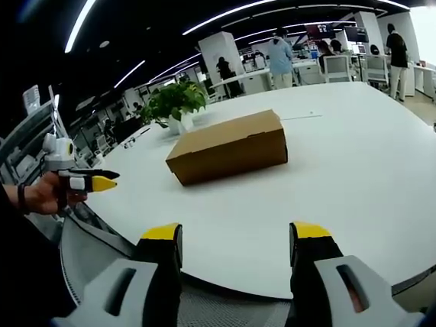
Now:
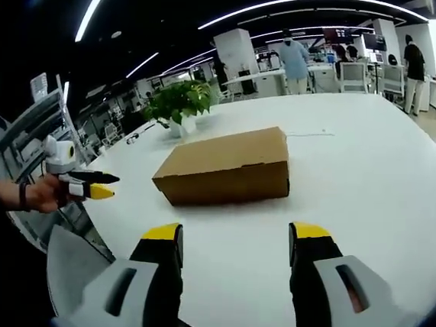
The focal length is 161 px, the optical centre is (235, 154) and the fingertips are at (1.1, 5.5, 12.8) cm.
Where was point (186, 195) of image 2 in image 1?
[196, 172]
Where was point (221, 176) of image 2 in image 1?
[227, 149]
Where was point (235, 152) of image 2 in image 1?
[238, 129]
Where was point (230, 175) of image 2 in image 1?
[235, 148]
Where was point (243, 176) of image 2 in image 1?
[246, 147]
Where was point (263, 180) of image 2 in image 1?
[264, 149]
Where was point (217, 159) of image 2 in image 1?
[224, 136]
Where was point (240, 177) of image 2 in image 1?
[244, 149]
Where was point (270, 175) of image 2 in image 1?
[270, 144]
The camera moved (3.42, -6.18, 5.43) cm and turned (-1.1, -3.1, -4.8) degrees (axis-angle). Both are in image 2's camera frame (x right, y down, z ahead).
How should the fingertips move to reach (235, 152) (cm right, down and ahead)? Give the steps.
Same point in image 1: (238, 129)
Lens distortion: small
With the camera's turn undone = (238, 129) rotated by (1.1, 3.1, 4.8) degrees = (249, 126)
Shift in y = 126 - 152 = -26 px
Pixels from centre = 126 - 154 = -28 px
Depth = (focal length * move down - pixels from centre * move ahead) / shift = (161 * (-6.18) - (-28) * 5.43) / (-26) = (-994.98 - (-152.04)) / (-26) = -842.94 / (-26) = 32.4 cm
Right of the camera = (x - centre x) * depth / focal length = (235 - 235) * 32.4 / 161 = 0.0 cm
Down from the camera = (y - centre y) * depth / focal length = (152 - 154) * 32.4 / 161 = -0.4 cm
From the fingertips = (right, down, depth) - fingertips = (0.0, -0.4, 32.4) - (1.1, 5.5, 12.8) = (-1.1, -5.9, 19.6) cm
Between the fingers? no
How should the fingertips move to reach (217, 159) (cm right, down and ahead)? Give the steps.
Same point in image 1: (224, 136)
Lens distortion: small
With the camera's turn undone = (224, 136) rotated by (1.1, 3.1, 4.8) degrees = (234, 132)
Shift in y = 132 - 159 = -27 px
Pixels from centre = 132 - 154 = -22 px
Depth = (focal length * move down - pixels from centre * move ahead) / shift = (161 * (-6.18) - (-22) * 5.43) / (-27) = (-994.98 - (-119.46)) / (-27) = -875.52 / (-27) = 32.4 cm
Right of the camera = (x - centre x) * depth / focal length = (217 - 235) * 32.4 / 161 = -3.6 cm
Down from the camera = (y - centre y) * depth / focal length = (159 - 154) * 32.4 / 161 = 1.0 cm
From the fingertips = (right, down, depth) - fingertips = (-3.6, 1.0, 32.4) - (1.1, 5.5, 12.8) = (-4.7, -4.5, 19.6) cm
Between the fingers? no
